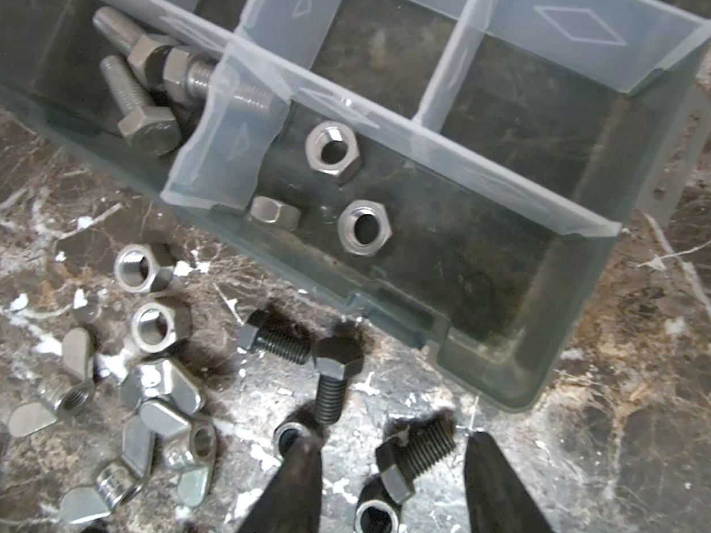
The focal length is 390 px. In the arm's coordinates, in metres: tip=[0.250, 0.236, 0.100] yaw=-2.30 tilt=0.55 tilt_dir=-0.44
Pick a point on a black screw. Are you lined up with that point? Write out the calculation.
Black screw: at (414, 461)
Going straight down, the gripper lands at: (423, 362)
Offset right in the image ≈ -0.003 m
Offset up in the image ≈ -0.037 m
Image right, in the arm's axes = (cos(yaw), sin(yaw)) = (cos(-2.30), sin(-2.30)) = (-0.666, -0.746)
Image up, in the arm's axes = (-sin(yaw), cos(yaw)) = (0.746, -0.666)
Move = offset right × image right + offset up × image up = -0.003 × (-0.666, -0.746) + (-0.037) × (0.746, -0.666) = (-0.026, 0.027) m
Target = tip + move = (0.250, 0.236) + (-0.026, 0.027) = (0.224, 0.263) m
Length of the move = √((-0.026)² + 0.027²) = 0.037 m
Lined up (within 0.02 m)? 0.037 ≥ 0.02, so no
